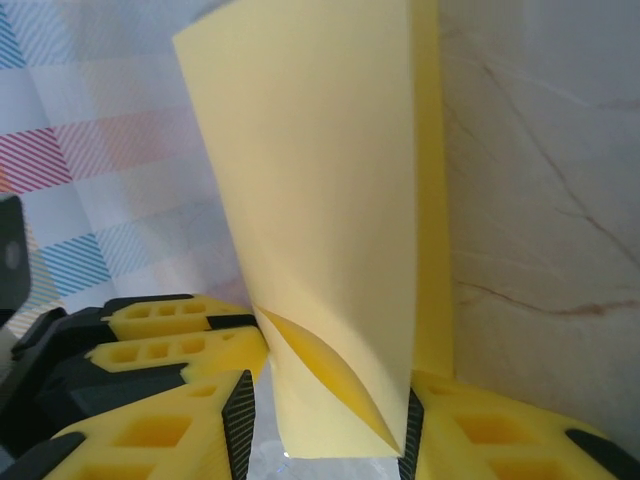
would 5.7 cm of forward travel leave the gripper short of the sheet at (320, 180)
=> no
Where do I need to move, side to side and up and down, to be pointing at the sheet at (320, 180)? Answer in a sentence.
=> The offset is 0.0 cm left and 4.2 cm up.
